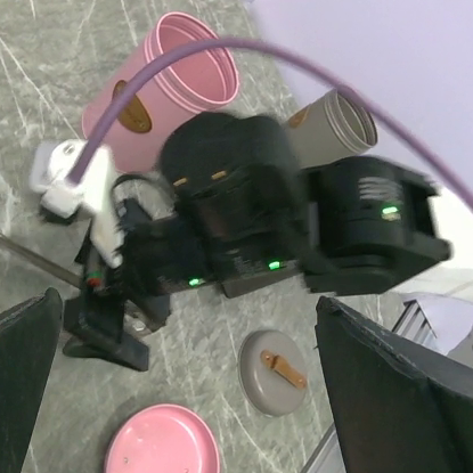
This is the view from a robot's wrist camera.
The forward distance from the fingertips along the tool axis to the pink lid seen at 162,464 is 1.3 in.
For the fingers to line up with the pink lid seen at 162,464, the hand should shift 1.4 in left.
